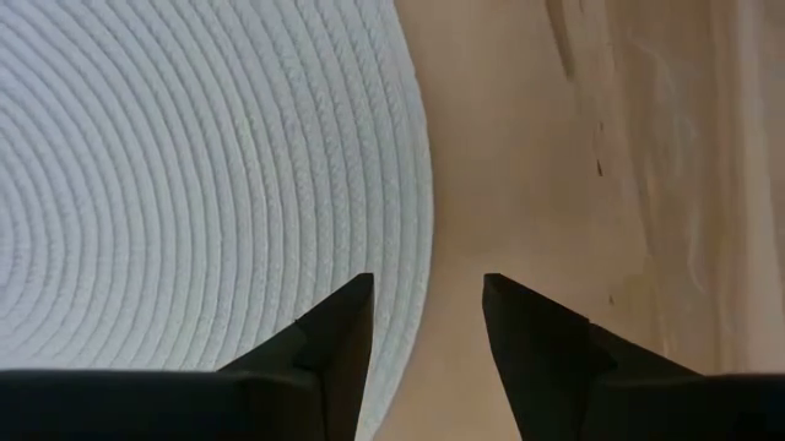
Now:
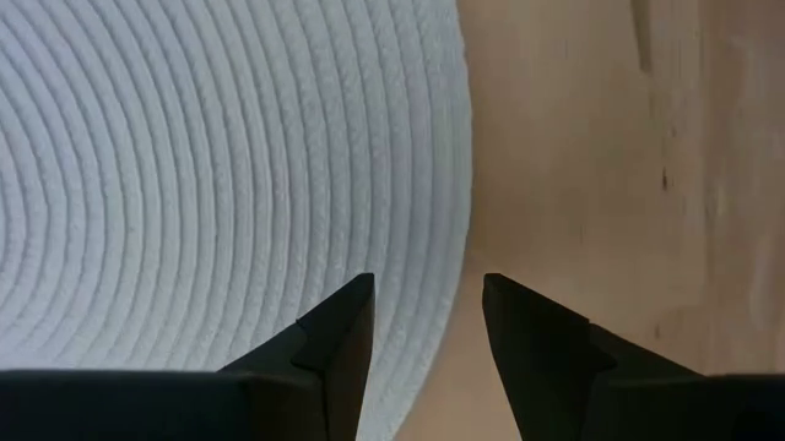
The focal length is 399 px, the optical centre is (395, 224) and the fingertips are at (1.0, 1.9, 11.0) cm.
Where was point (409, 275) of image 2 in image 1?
[387, 263]
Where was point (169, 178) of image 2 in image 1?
[180, 197]
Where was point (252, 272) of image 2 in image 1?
[253, 272]
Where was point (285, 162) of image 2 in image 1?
[275, 176]
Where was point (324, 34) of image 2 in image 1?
[299, 69]
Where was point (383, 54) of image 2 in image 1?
[348, 80]
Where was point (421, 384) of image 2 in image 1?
[407, 359]
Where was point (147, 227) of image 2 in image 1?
[164, 240]
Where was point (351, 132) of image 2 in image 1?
[328, 147]
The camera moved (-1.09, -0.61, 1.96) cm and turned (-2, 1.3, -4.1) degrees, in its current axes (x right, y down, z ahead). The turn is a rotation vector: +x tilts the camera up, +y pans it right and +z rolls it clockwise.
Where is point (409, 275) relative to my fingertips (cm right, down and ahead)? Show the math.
Match in image 1: (387, 263)
Lens distortion: small
With the camera's turn undone = (387, 263) rotated by (2, -1.3, 4.1) degrees = (376, 248)
Parallax in x = 376 - 409 = -33 px
Pixels from centre = 376 - 395 = -19 px
Depth = (focal length · move right - pixels from centre · move ahead) / parallax = (399 · (-1.09) - (-19) · 1.96) / (-33) = (-434.91 - (-37.24)) / (-33) = -397.67 / (-33) = 12.1 cm
Right of the camera = (x - centre x) · depth / focal length = (409 - 395) · 12.1 / 399 = 0.4 cm
Down from the camera = (y - centre y) · depth / focal length = (275 - 224) · 12.1 / 399 = 1.5 cm
Offset = (right, down, depth) - fingertips = (0.4, 1.5, 12.1) - (1.0, 1.9, 11.0) = (-0.6, -0.4, 1.1) cm
If I closed now, would that point be between the fingertips? maybe
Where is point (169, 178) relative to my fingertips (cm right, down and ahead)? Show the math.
Match in image 1: (180, 197)
Lens distortion: small
With the camera's turn undone = (180, 197) rotated by (2, -1.3, 4.1) degrees = (170, 167)
Parallax in y = 167 - 178 = -11 px
Pixels from centre = 167 - 224 = -57 px
Depth = (focal length · move down - pixels from centre · move ahead) / parallax = (399 · (-0.61) - (-57) · 1.96) / (-11) = (-243.39 - (-111.72)) / (-11) = -131.67 / (-11) = 12.0 cm
Right of the camera = (x - centre x) · depth / focal length = (169 - 395) · 12.0 / 399 = -6.8 cm
Down from the camera = (y - centre y) · depth / focal length = (178 - 224) · 12.0 / 399 = -1.4 cm
Offset = (right, down, depth) - fingertips = (-6.8, -1.4, 12.0) - (1.0, 1.9, 11.0) = (-7.8, -3.3, 1.0) cm
If I closed now, would that point be between the fingertips? no
